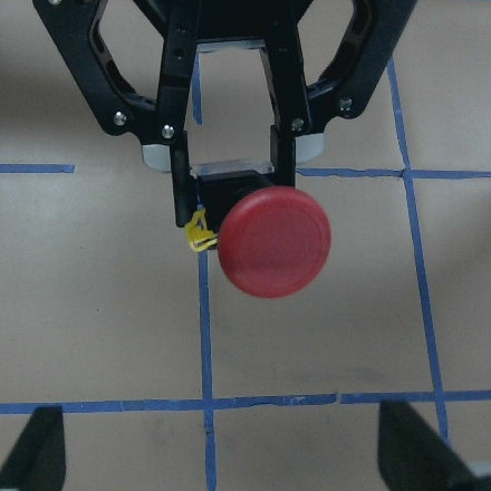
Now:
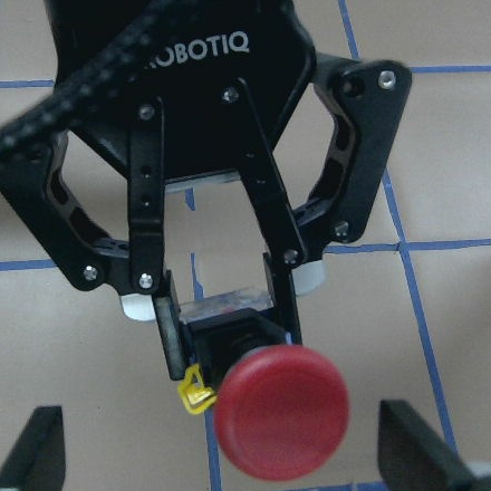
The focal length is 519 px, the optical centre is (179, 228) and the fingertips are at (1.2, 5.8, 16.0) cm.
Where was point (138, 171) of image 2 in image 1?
[176, 26]
